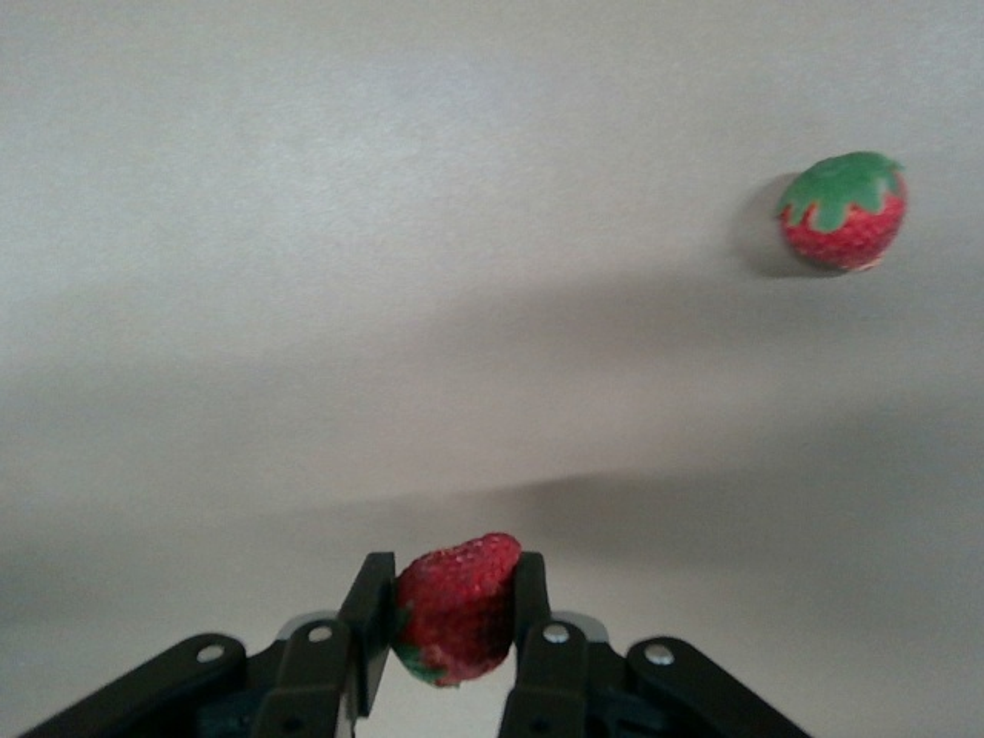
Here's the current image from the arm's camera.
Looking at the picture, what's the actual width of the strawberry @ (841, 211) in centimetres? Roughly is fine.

3 centimeters

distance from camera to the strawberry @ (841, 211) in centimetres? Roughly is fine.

16 centimeters

